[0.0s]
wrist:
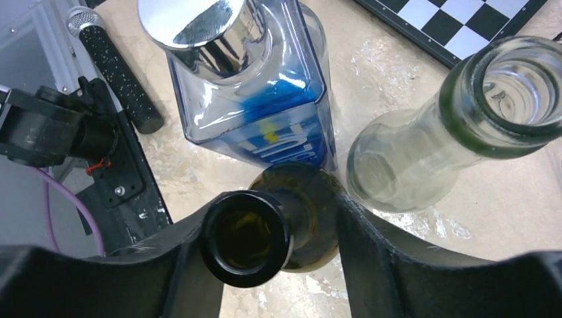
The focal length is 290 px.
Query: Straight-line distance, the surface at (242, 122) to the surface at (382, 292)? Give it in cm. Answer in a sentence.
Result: The 3D distance between the surface at (242, 122) and the surface at (382, 292) comes to 7.5cm.
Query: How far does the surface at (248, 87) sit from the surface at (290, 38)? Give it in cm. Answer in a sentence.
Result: Measured in 3D, the distance from the surface at (290, 38) to the surface at (248, 87) is 2.4cm.
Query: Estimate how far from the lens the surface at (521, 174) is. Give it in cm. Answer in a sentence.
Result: Looking through the camera, the surface at (521, 174) is about 33.1cm away.
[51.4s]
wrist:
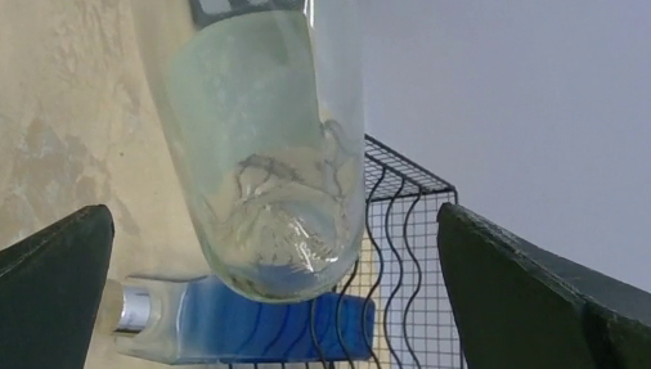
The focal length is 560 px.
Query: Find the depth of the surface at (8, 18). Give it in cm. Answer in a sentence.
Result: The depth of the surface at (8, 18) is 35.3cm.
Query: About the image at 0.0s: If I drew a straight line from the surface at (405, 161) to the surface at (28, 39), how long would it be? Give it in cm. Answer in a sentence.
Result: The real-world distance between the surface at (405, 161) and the surface at (28, 39) is approximately 64.9cm.
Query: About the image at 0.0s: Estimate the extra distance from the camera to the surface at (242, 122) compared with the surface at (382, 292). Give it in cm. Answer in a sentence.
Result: The offset in depth of the surface at (242, 122) relative to the surface at (382, 292) is 3.7cm.
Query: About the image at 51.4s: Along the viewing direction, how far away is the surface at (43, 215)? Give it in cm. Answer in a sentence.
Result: The distance between the lens and the surface at (43, 215) is 36.2cm.
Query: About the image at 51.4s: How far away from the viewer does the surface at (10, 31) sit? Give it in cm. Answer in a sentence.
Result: From the lens, the surface at (10, 31) is about 35.5cm away.
